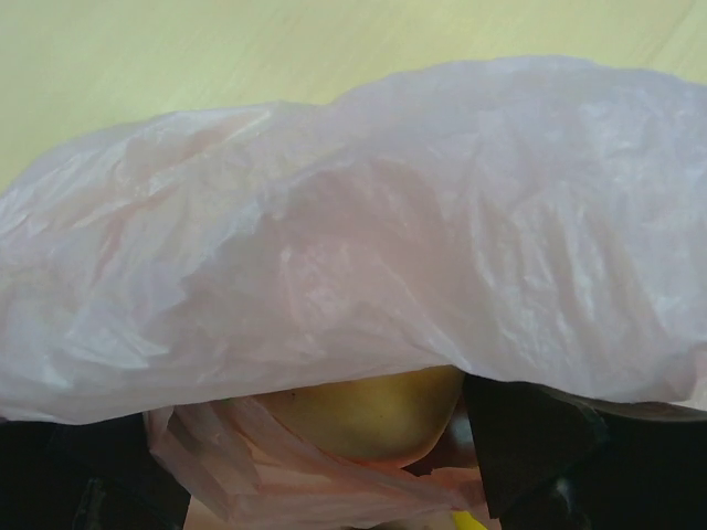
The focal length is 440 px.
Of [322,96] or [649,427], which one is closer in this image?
[649,427]

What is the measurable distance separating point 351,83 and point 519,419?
0.222 meters

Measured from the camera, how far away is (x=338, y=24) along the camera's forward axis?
244 mm

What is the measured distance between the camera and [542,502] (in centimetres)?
6.4

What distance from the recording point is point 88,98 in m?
0.229

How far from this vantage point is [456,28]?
0.251 m

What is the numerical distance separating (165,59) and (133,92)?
0.025 m

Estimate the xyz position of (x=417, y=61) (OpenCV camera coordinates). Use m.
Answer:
(0.035, -0.118, 0.248)

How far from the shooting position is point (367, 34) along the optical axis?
0.807 feet

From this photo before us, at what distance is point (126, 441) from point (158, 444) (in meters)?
0.012

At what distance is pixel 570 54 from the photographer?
258 mm

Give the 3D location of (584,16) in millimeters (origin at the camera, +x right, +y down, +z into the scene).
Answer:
(138, -152, 260)

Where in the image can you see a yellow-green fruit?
(370,414)

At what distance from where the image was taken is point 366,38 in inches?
9.67

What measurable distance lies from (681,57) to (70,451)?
352mm

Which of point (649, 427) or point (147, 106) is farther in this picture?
point (147, 106)

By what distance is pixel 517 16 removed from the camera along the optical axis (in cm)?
25.6
